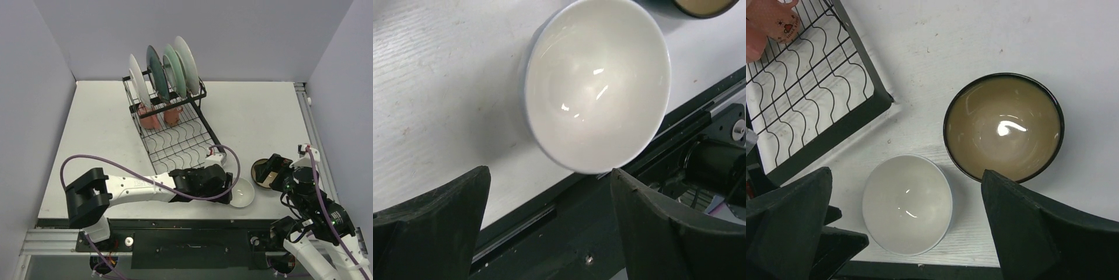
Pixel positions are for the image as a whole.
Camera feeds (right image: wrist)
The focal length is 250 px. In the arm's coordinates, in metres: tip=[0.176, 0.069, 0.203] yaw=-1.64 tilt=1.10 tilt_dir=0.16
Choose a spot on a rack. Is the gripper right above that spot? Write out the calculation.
Rack: at (840, 132)
Going straight down, the gripper lands at: (970, 178)
Offset right in the image ≈ -0.178 m
Offset up in the image ≈ 0.067 m
Image right, in the arm's axes = (cos(yaw), sin(yaw)) = (cos(-1.64), sin(-1.64)) = (-0.069, -0.998)
Image up, in the arm's axes = (-sin(yaw), cos(yaw)) = (0.998, -0.069)
Move = offset right × image right + offset up × image up = -0.178 × (-0.069, -0.998) + 0.067 × (0.998, -0.069) = (0.079, 0.173) m
New position = tip + move = (0.176, 0.069) + (0.079, 0.173) = (0.255, 0.242) m
Distance to move = √(0.079² + 0.173²) = 0.190 m
Lined up (within 0.02 m)? 0.190 ≥ 0.02, so no
